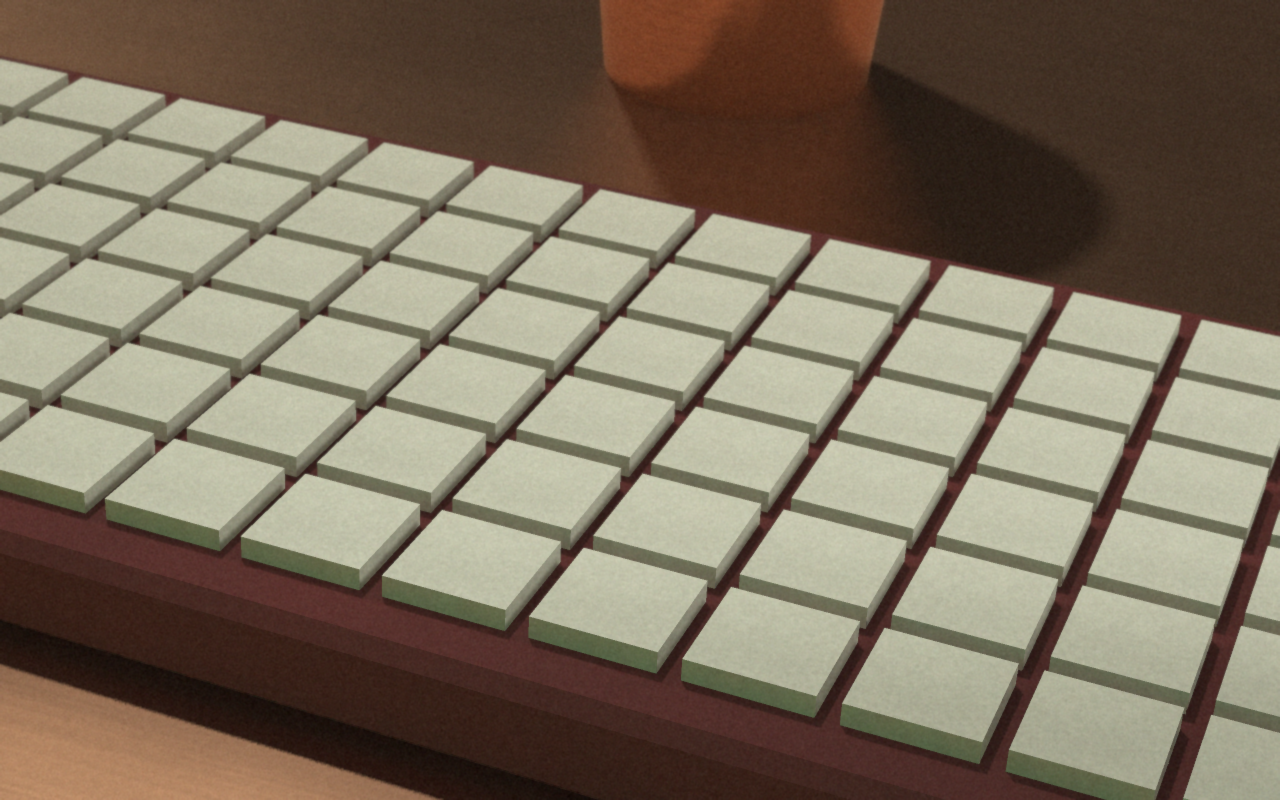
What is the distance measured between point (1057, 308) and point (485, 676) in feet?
0.41

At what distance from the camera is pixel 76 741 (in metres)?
0.28

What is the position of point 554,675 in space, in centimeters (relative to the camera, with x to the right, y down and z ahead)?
(-1.0, 3.1, 27.6)

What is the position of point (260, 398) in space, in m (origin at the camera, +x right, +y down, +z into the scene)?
(-0.050, 0.000, 0.321)

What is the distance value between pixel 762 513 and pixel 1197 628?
0.06 m

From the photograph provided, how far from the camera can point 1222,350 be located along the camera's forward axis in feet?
1.13

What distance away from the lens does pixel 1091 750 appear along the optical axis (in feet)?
0.87

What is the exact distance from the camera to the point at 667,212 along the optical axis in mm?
376

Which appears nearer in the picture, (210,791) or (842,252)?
(210,791)

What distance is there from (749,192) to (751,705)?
0.17 m

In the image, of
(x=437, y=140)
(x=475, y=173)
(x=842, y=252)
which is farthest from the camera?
(x=437, y=140)

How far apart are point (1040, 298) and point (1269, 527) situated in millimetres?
60

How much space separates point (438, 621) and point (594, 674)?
0.02 m

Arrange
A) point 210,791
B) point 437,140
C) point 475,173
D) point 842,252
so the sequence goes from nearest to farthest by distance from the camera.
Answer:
1. point 210,791
2. point 842,252
3. point 475,173
4. point 437,140

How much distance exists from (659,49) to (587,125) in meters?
0.02

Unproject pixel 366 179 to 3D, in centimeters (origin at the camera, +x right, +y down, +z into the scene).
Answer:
(-4.3, -3.5, 38.1)

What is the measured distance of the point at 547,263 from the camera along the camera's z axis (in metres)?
0.36

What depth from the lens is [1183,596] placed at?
0.29m

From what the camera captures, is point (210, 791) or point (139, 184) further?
point (139, 184)

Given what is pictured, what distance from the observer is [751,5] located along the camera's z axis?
43.9cm

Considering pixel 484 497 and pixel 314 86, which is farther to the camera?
pixel 314 86

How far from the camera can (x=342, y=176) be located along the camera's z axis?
38.2 cm

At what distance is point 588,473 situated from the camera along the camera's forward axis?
30.8 centimetres
